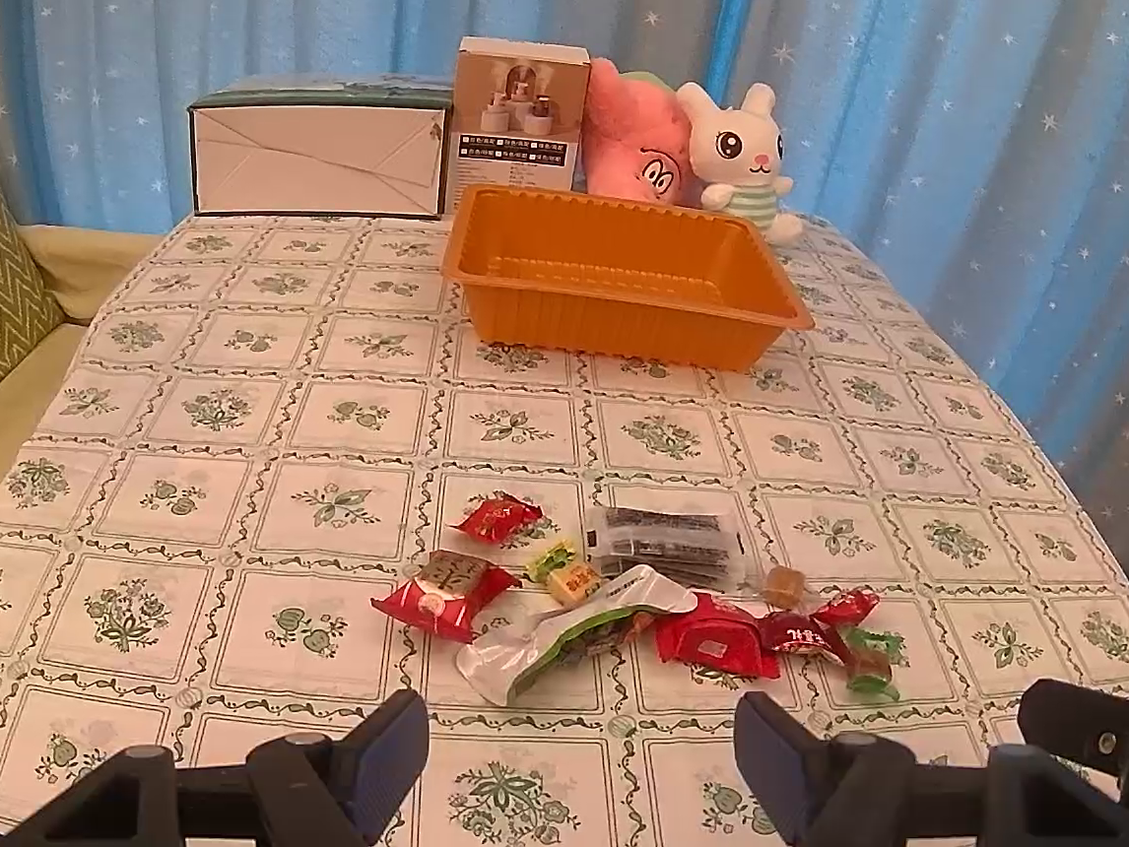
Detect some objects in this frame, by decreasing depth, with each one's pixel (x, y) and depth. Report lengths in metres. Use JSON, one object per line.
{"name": "pink plush toy", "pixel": [635, 130], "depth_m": 0.707}
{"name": "white rabbit plush toy", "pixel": [736, 153], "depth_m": 0.690}
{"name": "brown cardboard box", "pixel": [516, 114], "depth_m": 0.667}
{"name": "orange plastic basket", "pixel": [572, 271], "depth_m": 0.662}
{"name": "white box", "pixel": [279, 146], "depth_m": 0.636}
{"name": "small brown candy", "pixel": [784, 588], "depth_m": 0.400}
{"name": "red snack packet", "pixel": [498, 517], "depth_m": 0.397}
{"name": "red snack packet", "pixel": [852, 607], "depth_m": 0.384}
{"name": "red snack packet", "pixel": [780, 632], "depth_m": 0.366}
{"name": "red snack packet", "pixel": [720, 635], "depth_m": 0.359}
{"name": "red snack packet", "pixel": [445, 596], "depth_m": 0.336}

